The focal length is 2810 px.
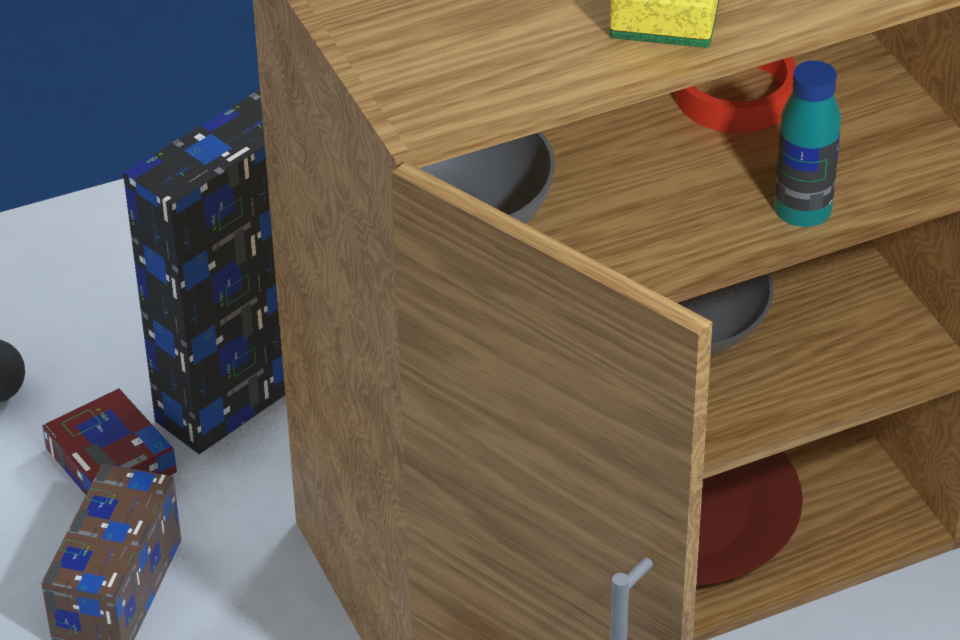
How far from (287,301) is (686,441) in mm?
516

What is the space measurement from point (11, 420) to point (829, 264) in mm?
724

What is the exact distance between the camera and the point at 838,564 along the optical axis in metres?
2.30

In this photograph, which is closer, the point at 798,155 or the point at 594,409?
the point at 594,409

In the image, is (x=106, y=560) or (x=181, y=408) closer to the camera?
(x=106, y=560)

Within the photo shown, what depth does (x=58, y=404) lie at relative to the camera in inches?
96.93

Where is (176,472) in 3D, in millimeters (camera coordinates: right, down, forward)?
(-259, 130, 2399)

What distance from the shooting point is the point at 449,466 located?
6.291 feet

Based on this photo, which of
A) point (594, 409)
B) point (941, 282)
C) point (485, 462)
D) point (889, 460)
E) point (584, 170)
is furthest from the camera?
point (889, 460)

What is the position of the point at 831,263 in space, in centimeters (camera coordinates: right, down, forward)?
(28.5, -4.6, 228.0)

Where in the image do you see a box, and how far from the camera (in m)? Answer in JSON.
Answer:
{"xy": [113, 556], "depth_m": 2.226}

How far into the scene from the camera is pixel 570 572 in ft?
6.21

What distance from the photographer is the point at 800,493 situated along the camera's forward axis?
91.77 inches

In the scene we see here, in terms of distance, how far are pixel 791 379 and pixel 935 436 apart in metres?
0.18

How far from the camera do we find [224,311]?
234.1 centimetres

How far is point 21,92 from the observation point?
13.983ft

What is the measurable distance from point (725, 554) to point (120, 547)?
49.1cm

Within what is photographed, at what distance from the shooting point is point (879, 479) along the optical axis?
7.772 feet
